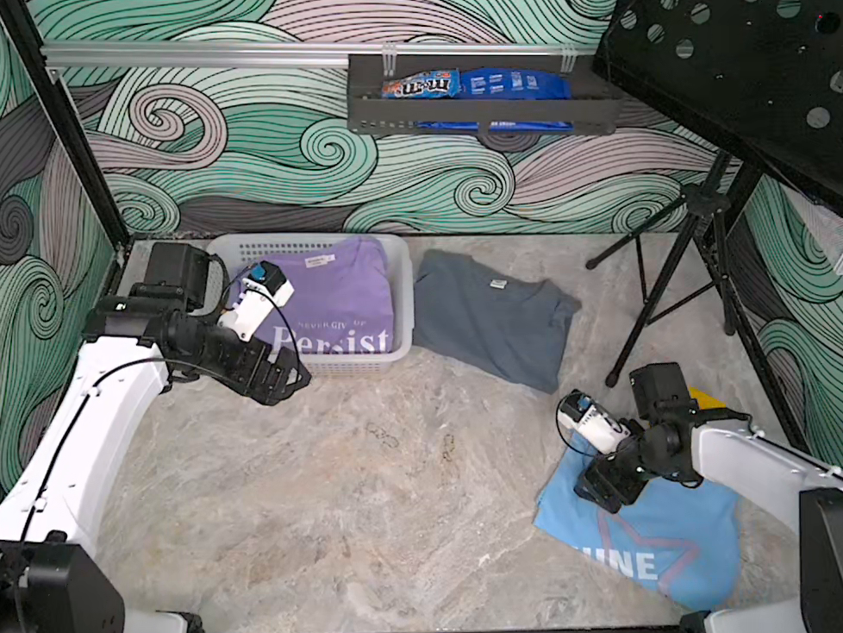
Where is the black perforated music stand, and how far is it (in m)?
(796, 18), 0.664 m
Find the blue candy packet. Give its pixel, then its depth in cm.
(500, 84), 93.7 cm
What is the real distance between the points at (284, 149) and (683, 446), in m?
0.80
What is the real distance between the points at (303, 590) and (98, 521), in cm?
43.7
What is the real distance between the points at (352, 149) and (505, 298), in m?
0.39
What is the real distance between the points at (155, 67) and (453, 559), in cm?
87.1
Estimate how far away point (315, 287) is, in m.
1.10
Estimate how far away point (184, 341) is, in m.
0.59
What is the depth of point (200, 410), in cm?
98.5
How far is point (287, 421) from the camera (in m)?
0.98
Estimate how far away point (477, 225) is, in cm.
126.4
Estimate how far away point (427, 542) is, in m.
0.86
